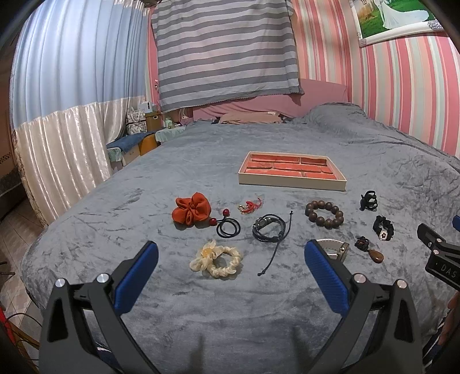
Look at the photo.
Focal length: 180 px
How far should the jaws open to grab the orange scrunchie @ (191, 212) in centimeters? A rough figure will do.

9

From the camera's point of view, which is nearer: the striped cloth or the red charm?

red charm

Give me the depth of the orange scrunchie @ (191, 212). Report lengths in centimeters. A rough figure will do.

36

